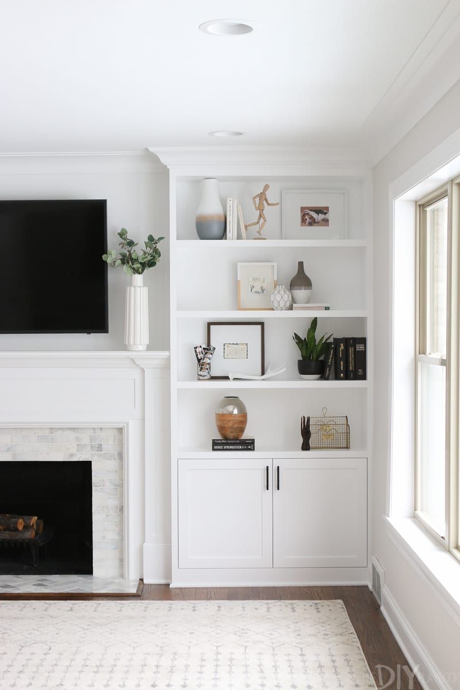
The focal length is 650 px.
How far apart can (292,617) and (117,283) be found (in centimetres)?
214

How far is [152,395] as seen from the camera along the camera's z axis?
3805mm

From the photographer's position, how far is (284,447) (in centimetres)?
394

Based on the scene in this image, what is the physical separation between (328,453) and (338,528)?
44cm

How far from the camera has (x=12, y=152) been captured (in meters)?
3.72

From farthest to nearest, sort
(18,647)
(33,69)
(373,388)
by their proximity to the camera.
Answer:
1. (373,388)
2. (18,647)
3. (33,69)

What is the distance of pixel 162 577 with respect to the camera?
12.5 feet

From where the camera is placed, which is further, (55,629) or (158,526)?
(158,526)

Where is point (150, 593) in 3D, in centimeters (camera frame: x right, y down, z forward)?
(-45, 140, 365)

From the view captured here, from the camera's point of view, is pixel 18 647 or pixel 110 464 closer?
pixel 18 647

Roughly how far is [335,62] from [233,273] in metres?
1.75

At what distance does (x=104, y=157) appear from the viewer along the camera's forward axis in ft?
12.5

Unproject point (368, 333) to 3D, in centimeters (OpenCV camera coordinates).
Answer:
(80, -7, 375)

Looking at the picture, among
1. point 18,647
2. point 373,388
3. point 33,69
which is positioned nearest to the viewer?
point 33,69

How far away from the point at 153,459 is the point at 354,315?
4.75ft

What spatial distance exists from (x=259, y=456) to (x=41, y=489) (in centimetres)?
140

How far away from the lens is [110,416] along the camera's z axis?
3818 mm

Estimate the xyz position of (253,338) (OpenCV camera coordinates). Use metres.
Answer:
(0.15, -0.04, 3.98)

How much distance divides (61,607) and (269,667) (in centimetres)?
125

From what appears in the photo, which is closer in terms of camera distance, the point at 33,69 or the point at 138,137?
the point at 33,69

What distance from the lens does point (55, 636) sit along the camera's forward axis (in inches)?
123

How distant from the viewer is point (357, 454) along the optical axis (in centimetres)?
378

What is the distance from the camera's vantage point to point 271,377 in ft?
13.0
